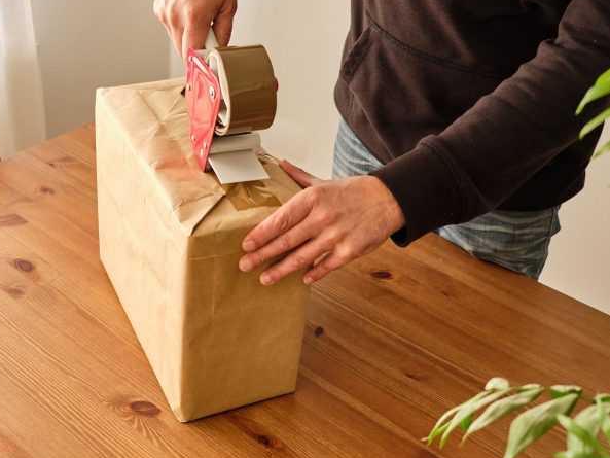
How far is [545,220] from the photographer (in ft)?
4.15

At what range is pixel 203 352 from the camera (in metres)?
0.84

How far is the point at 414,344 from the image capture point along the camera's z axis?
1012 mm

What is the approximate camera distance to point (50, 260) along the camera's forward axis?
3.51 feet

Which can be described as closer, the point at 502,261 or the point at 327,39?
the point at 502,261

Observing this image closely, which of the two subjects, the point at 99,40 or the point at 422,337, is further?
the point at 99,40

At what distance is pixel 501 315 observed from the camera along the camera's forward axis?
3.51 ft

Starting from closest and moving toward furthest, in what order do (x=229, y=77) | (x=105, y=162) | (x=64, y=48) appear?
(x=229, y=77), (x=105, y=162), (x=64, y=48)

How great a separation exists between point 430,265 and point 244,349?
0.38m

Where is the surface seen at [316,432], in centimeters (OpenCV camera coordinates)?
(1, 22, 88)

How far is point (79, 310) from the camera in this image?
3.27ft

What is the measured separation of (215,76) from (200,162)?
0.31 feet

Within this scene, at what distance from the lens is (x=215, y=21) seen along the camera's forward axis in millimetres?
1073

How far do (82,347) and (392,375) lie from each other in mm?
373

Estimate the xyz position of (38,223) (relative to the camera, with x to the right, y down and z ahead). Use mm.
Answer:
(-387, -7, 1132)

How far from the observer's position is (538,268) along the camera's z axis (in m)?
1.33

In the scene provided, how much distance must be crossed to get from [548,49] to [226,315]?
0.49m

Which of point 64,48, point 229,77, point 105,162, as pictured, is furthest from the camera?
point 64,48

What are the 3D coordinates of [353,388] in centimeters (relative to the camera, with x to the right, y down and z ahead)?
(6, 19, 94)

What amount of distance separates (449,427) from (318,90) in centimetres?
195

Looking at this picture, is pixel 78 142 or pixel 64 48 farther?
pixel 64 48

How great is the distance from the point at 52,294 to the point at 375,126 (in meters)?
0.55

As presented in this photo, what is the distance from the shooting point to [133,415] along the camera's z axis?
872 millimetres
